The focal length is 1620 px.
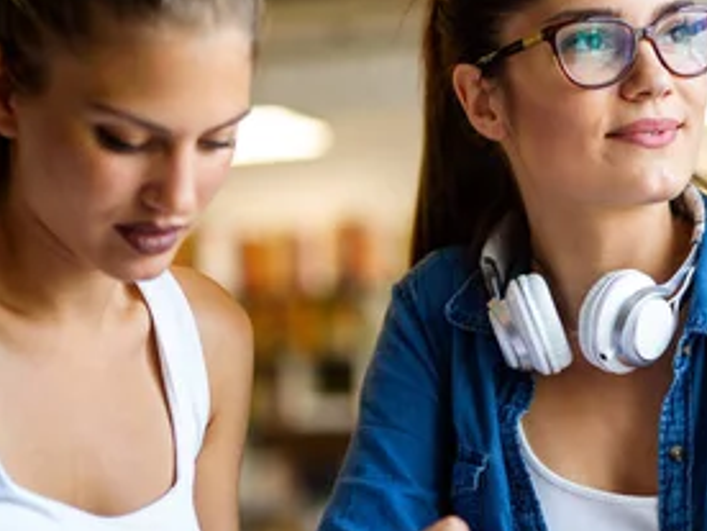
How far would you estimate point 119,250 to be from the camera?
1.23m

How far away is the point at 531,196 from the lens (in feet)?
5.08

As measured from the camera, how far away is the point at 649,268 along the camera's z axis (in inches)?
59.1

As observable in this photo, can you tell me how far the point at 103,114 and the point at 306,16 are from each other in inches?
226

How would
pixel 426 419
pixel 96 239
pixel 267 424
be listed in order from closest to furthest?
pixel 96 239 < pixel 426 419 < pixel 267 424

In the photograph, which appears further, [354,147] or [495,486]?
[354,147]

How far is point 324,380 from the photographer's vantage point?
349 inches

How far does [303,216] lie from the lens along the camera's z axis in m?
10.3

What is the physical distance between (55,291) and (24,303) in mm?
28

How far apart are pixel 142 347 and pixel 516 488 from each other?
36cm

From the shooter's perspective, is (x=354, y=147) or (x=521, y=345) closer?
(x=521, y=345)

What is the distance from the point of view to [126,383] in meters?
1.43

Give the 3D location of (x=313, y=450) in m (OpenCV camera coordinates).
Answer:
(-0.22, 1.00, 8.84)

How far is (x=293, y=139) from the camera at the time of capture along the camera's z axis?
9249mm

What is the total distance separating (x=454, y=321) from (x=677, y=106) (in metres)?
0.29

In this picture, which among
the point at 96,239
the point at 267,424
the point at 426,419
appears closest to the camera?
the point at 96,239

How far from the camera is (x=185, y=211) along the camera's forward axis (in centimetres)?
120

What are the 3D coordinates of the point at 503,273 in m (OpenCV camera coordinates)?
(0.14, 0.01, 1.53)

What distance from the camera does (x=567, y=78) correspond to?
4.66ft

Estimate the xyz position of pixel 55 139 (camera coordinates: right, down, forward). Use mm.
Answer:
(-220, -92, 1221)

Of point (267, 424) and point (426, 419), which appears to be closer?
point (426, 419)

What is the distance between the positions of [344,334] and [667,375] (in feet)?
24.3

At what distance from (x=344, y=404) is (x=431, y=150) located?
23.2 ft
